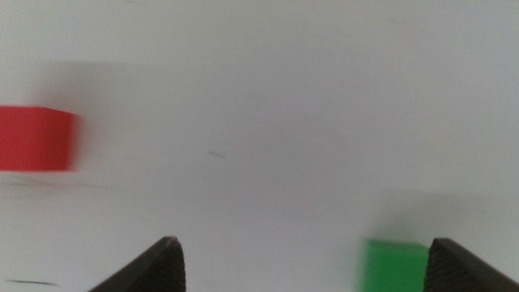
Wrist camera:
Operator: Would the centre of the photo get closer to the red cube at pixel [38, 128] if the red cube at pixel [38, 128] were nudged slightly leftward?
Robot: No
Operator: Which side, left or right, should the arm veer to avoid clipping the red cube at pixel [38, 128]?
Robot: Right
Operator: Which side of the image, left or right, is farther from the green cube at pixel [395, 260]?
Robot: Left
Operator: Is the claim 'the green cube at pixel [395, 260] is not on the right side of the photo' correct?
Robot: No
